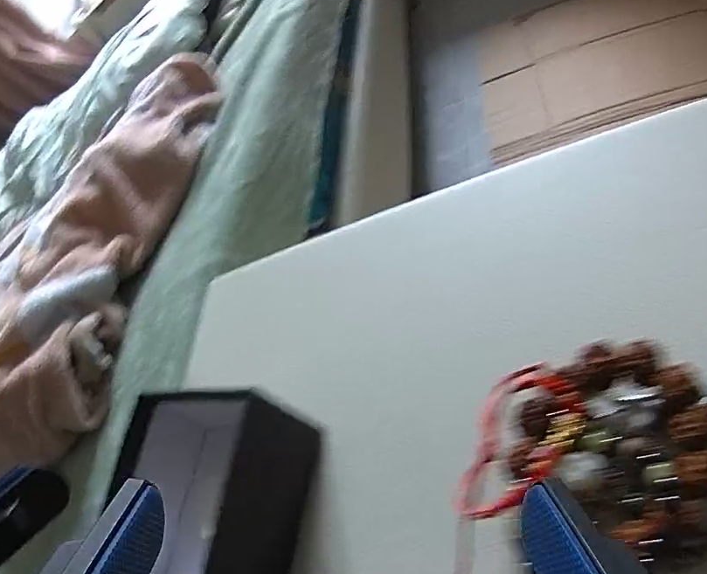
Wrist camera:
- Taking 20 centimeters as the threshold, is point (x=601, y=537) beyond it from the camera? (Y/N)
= N
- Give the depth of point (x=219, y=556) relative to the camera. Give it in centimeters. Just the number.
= 21.0
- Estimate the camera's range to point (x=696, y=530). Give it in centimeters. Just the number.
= 14.2
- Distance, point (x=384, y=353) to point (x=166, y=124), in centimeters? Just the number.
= 45.1
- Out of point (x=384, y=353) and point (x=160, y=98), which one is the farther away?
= point (x=160, y=98)
